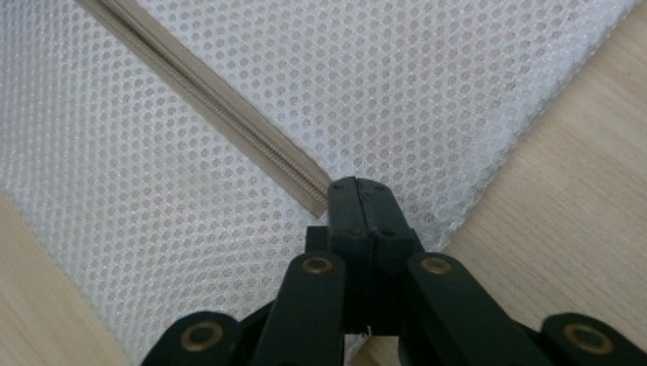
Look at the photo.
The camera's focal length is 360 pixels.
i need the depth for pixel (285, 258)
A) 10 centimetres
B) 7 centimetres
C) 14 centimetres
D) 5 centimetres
A)
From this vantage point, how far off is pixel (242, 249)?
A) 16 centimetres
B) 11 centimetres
B)
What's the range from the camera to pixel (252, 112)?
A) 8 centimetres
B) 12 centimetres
B)
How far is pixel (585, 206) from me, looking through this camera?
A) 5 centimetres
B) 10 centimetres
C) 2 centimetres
B)
